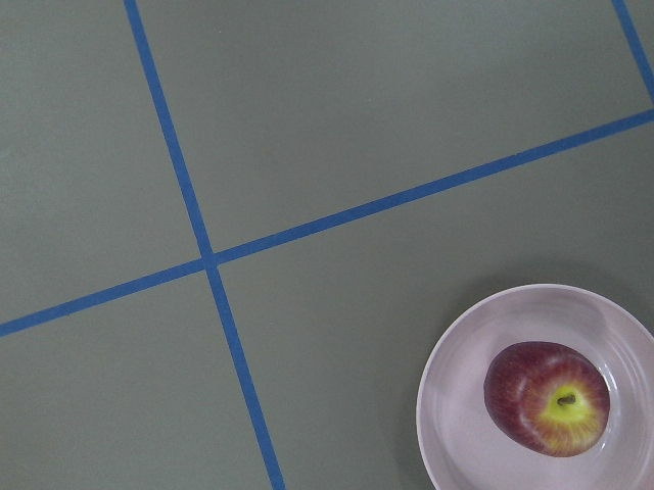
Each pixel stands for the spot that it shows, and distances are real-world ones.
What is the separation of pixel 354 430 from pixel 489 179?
237 mm

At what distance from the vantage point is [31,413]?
39.1 centimetres

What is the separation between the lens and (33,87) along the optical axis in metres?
0.415

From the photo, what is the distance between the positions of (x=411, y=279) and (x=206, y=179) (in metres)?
0.192

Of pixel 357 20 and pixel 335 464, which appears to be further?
pixel 357 20

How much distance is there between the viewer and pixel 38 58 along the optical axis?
41.7 cm

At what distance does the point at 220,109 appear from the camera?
1.344 ft

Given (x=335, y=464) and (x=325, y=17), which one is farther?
(x=325, y=17)

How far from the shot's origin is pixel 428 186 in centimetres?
40.1

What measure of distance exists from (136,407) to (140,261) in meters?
0.120

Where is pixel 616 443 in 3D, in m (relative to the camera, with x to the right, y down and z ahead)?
(0.230, 0.156, 0.375)

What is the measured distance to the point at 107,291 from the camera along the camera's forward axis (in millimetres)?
398

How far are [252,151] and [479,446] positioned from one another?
30.5cm

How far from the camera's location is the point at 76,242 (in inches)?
15.84

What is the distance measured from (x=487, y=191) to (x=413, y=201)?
0.063m

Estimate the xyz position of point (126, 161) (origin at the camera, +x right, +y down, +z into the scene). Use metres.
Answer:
(-0.172, -0.073, 0.407)

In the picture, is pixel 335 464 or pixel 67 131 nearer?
pixel 335 464

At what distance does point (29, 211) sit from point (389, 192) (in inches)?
12.16

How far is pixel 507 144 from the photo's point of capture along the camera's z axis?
402 mm

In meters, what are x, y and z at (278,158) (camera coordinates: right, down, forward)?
(-0.041, -0.075, 0.405)

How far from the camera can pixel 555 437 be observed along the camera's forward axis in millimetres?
312
